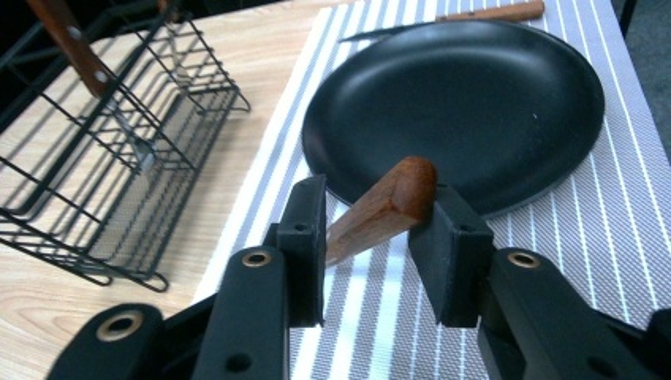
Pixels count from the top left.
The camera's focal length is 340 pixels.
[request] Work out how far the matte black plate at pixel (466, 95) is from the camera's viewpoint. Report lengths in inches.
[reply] About 11.0 inches from the camera.
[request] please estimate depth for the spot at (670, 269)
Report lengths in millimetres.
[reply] Roughly 178 millimetres.
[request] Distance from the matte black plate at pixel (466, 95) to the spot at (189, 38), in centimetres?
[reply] Somewhere around 45.8 centimetres.
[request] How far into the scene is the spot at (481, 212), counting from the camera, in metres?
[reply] 0.199 metres, roughly.
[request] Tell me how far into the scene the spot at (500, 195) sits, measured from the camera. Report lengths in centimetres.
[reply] I'd estimate 20.9 centimetres.
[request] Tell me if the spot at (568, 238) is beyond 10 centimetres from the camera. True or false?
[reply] true
